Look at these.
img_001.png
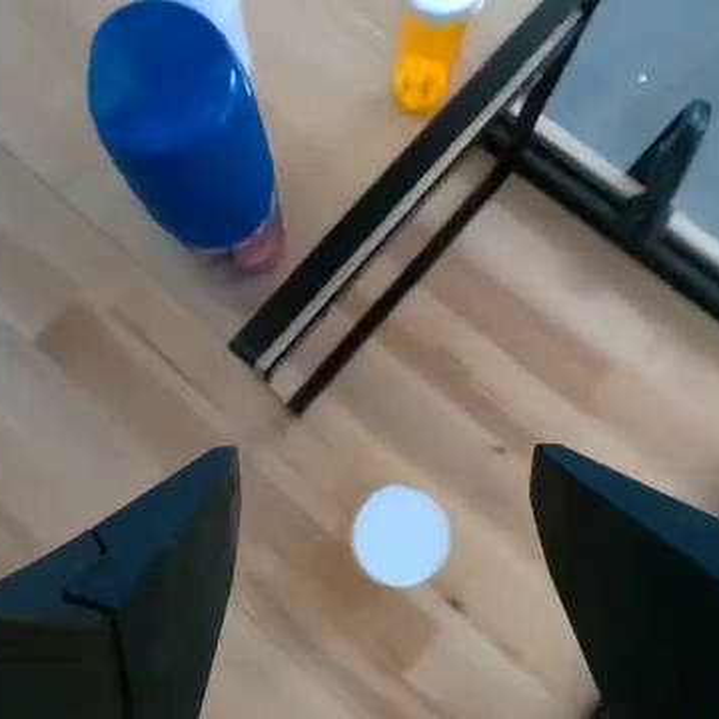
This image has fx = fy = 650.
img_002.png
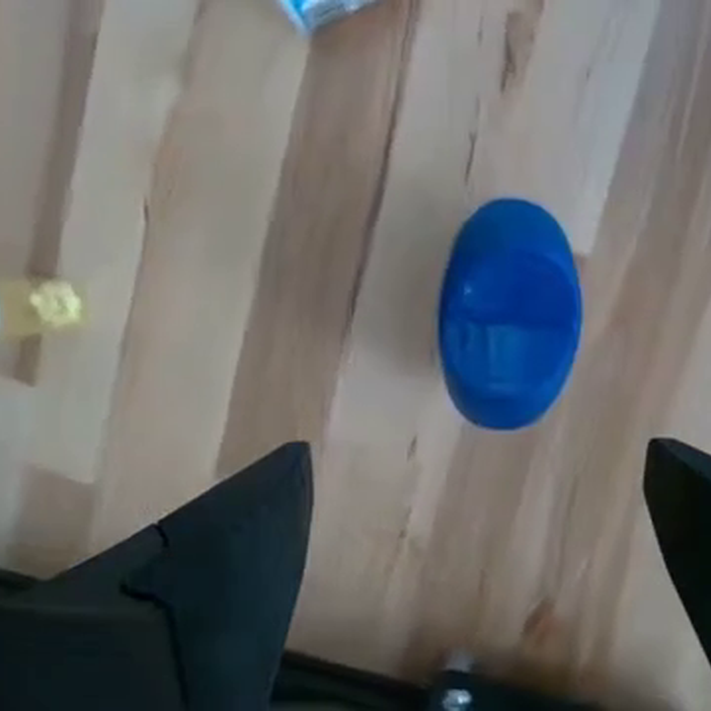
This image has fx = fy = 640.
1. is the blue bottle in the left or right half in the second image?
Right.
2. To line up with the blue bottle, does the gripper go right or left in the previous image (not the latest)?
Left.
